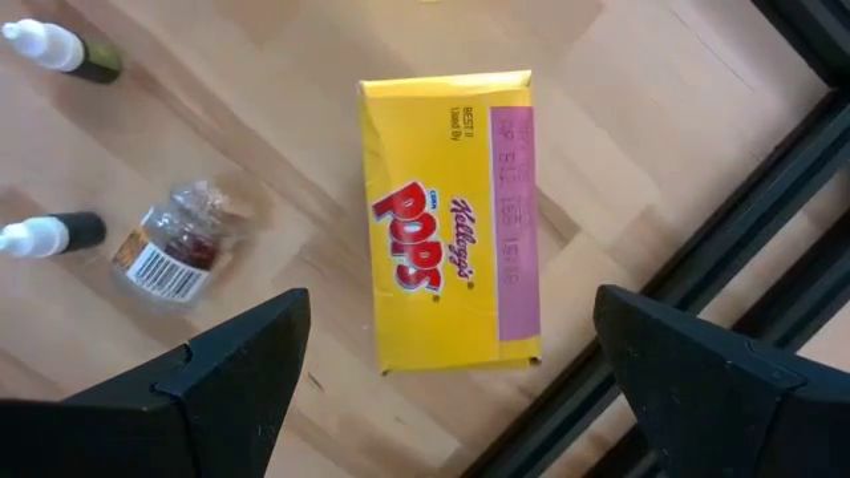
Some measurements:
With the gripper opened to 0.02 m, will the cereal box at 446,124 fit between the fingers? No
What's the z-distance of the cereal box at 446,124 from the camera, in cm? 9.7 cm
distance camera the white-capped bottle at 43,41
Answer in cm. 16.8 cm
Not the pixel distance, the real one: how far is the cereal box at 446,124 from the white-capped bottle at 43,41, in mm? 178 mm
